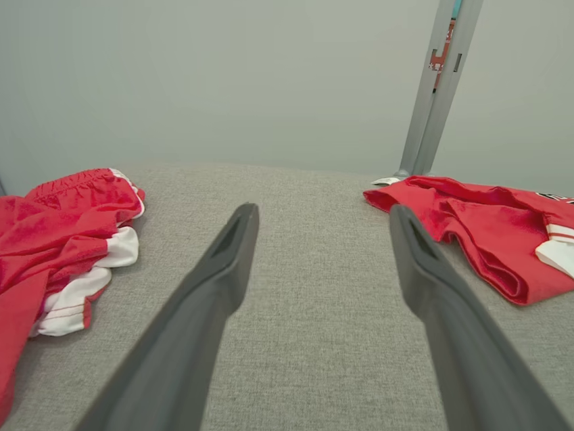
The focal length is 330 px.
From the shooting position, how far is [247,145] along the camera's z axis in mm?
735

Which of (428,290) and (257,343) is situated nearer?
(428,290)

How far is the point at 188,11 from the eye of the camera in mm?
595

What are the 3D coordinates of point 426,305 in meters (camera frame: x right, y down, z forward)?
(0.033, 0.021, 0.077)

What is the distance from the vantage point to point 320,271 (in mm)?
267

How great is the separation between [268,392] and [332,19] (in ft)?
2.006

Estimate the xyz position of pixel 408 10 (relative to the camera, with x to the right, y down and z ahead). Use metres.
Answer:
(0.221, -0.374, 0.563)

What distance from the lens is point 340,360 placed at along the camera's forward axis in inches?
8.23

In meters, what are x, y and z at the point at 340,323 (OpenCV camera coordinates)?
(0.037, 0.075, 0.229)

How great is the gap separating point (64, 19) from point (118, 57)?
11.1 cm

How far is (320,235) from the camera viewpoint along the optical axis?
30.5cm

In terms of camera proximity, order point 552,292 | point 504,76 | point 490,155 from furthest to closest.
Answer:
point 490,155 → point 504,76 → point 552,292

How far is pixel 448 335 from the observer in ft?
0.218

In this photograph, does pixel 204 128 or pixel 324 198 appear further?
pixel 204 128

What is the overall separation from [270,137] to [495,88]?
0.477m

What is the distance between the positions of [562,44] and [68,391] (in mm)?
863

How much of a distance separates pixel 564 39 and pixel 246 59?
2.019 feet

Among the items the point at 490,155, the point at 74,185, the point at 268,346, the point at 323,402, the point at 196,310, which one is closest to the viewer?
the point at 196,310

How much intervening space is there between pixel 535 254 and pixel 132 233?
1.149 feet

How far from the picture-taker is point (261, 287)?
254 millimetres

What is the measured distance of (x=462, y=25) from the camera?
567 millimetres

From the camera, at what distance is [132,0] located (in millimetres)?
592

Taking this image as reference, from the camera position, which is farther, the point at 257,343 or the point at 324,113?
the point at 324,113
